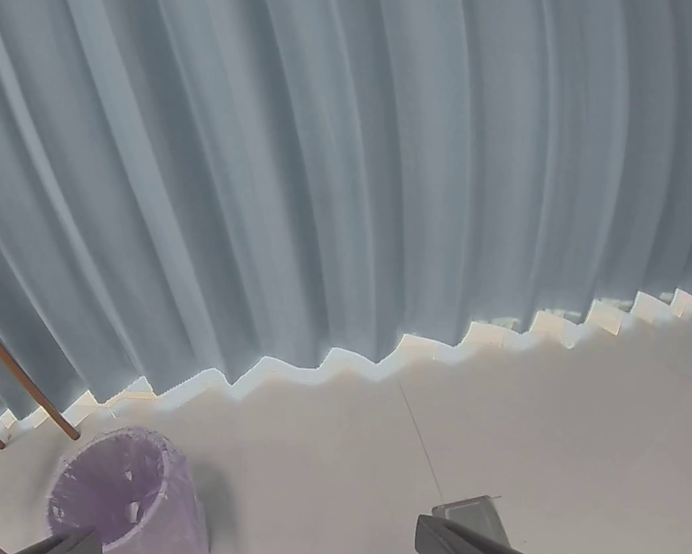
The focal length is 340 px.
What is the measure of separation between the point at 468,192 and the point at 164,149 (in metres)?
0.598

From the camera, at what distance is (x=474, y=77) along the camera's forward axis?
24.75 inches

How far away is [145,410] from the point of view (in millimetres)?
804

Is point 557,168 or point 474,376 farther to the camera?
point 474,376

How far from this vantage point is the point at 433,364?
0.874m

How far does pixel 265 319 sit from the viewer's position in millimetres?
851

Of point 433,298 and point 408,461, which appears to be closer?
point 408,461

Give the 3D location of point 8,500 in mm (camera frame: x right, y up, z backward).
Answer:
(-885, -551, -492)

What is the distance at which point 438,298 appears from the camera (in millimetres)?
846

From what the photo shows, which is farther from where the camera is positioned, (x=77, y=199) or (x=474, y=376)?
(x=474, y=376)

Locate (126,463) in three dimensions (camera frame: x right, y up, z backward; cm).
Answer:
(-36.7, -30.6, -44.2)

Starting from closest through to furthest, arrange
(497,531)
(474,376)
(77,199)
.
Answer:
(497,531) < (77,199) < (474,376)

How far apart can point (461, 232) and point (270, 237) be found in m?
0.407

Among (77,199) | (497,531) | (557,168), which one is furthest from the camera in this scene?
(557,168)

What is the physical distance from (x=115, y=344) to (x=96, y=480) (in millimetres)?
486

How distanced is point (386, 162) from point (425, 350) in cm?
49.9

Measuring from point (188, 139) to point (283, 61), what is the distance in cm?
23.3

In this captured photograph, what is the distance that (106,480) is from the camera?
42.3cm

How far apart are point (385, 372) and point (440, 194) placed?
1.444ft

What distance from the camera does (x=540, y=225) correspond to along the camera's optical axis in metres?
0.770

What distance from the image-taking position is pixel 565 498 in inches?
20.39

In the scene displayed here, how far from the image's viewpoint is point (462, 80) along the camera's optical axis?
2.078ft

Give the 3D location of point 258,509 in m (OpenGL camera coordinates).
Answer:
(-0.154, -0.438, -0.539)
